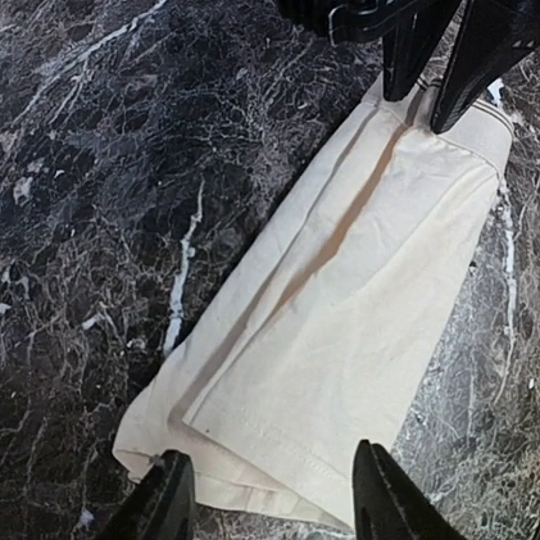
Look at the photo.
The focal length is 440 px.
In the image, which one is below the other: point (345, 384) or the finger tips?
the finger tips
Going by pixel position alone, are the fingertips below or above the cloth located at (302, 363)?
below
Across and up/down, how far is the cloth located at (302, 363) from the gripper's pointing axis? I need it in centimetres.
right: 1.3, down: 3.1
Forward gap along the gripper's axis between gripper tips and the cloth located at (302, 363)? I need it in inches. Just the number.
2.9
